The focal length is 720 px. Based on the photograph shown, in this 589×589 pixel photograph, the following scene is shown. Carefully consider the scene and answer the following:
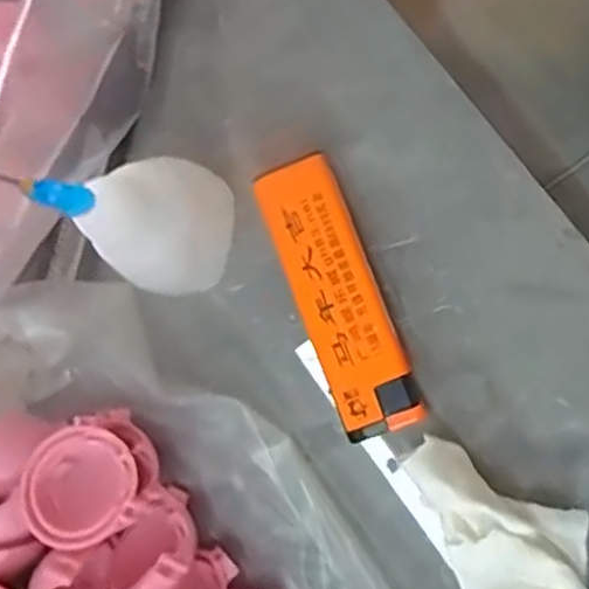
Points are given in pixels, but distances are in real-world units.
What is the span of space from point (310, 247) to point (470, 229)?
0.156ft

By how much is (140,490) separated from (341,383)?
6.0 centimetres

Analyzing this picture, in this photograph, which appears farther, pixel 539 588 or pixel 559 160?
pixel 559 160

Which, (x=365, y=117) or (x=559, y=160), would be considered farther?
(x=559, y=160)

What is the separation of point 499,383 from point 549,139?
0.198 metres

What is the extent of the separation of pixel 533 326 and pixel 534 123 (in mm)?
192

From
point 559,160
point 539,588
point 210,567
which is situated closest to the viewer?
point 539,588

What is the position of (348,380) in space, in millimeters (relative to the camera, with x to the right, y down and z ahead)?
(15, 23, 203)

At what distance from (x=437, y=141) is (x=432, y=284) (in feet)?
0.140

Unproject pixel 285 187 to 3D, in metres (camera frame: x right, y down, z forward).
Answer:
(-0.002, -0.031, 0.206)

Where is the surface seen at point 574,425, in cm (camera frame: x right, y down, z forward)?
(7.9, 3.7, 20.2)

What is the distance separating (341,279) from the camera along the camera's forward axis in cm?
20.3

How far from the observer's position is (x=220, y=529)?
22.4cm

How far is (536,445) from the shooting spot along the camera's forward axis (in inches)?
8.04

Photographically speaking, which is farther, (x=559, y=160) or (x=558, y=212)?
(x=559, y=160)

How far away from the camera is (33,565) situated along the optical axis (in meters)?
0.214

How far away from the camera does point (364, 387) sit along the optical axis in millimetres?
201

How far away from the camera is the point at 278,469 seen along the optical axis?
0.217 m

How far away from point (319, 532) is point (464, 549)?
4.1cm

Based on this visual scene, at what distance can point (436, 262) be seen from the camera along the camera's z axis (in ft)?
0.687

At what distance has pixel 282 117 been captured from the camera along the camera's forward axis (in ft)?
0.718

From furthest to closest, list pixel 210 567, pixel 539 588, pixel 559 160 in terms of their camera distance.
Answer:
pixel 559 160
pixel 210 567
pixel 539 588

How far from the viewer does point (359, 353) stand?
7.94 inches
